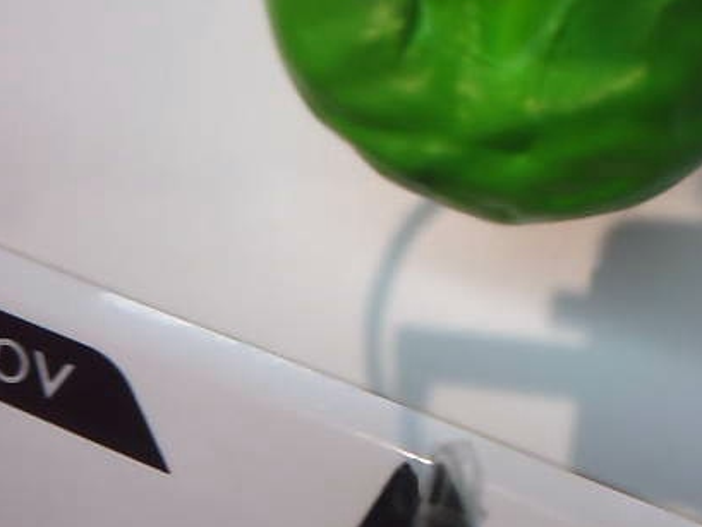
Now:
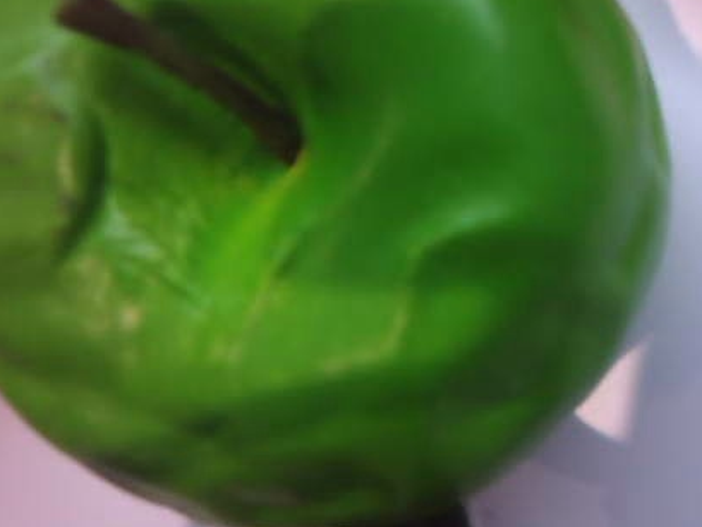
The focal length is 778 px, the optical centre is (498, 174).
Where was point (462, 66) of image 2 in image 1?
moved
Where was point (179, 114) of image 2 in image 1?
moved
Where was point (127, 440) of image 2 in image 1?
moved
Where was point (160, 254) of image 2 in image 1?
moved
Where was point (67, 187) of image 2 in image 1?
moved
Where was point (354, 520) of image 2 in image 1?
on the gripper
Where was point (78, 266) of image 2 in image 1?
moved
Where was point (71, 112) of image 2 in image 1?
moved
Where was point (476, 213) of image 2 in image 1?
moved
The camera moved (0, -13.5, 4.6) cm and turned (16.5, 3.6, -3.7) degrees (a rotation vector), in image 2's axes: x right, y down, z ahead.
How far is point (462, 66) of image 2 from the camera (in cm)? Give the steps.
Same point in image 1: it moved, so can't triangulate
Estimated depth ≈ 6.0 cm
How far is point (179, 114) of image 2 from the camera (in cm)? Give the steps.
Same point in image 1: it moved, so can't triangulate
Estimated depth ≈ 6.6 cm
